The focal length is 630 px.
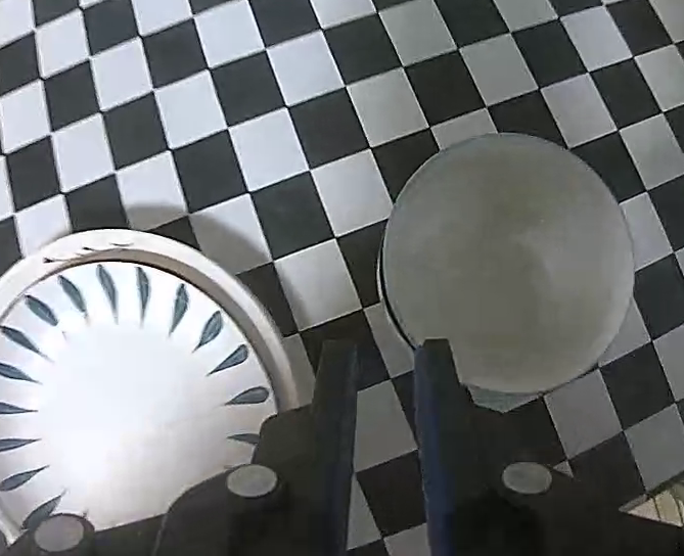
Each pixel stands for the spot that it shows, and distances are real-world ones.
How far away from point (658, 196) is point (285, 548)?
0.377 metres

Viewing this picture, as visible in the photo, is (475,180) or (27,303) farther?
(27,303)

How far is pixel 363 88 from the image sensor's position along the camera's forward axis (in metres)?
0.387

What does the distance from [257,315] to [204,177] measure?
4.13 inches

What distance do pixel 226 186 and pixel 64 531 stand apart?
0.323 metres

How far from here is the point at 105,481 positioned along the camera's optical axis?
0.341 m

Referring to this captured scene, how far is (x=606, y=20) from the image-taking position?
39.1cm

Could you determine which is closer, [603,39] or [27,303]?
[27,303]

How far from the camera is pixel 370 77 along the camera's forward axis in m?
0.388

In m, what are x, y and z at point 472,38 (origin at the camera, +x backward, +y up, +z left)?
(-0.391, 0.159, -0.087)

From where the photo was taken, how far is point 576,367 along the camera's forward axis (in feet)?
0.894

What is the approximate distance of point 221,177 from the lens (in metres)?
0.381

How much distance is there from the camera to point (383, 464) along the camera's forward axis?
1.167ft

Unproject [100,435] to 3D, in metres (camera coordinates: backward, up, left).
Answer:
(-0.348, -0.097, 0.143)

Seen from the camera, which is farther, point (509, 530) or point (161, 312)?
point (161, 312)

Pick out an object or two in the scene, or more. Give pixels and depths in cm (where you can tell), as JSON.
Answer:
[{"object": "plain white bowl", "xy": [505, 262]}, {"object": "pale plate", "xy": [143, 394], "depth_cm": 35.0}]

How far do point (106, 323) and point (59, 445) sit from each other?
0.082m

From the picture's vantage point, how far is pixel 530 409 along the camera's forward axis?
357mm
